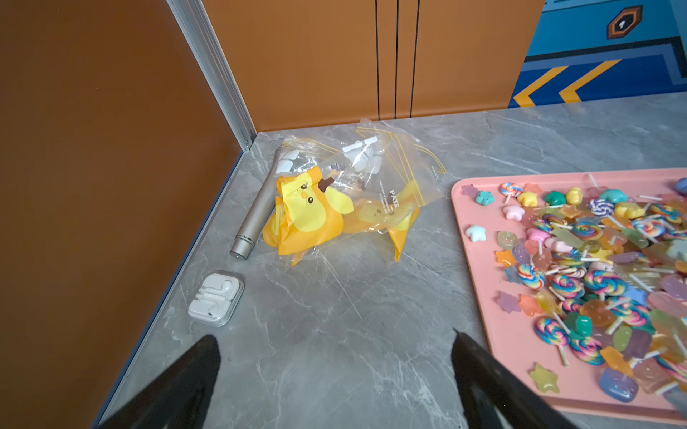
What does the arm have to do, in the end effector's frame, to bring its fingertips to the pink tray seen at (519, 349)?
17.9 centimeters to the right, 13.2 centimeters down, 9.0 centimeters forward
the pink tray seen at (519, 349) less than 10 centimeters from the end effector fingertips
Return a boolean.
False
